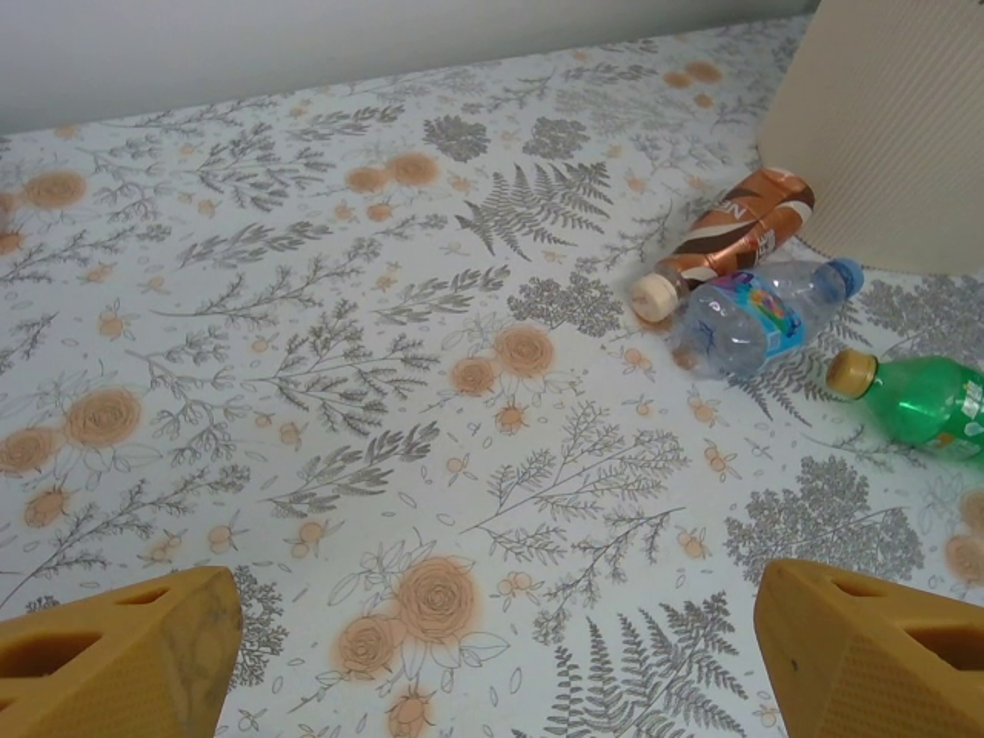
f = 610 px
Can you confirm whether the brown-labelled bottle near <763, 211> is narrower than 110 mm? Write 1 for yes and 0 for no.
1
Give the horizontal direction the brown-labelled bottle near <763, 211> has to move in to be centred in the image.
Left.
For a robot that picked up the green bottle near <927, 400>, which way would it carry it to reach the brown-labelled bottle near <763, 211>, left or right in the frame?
Left.
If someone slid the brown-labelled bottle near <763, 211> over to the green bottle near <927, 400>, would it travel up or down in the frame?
Down.
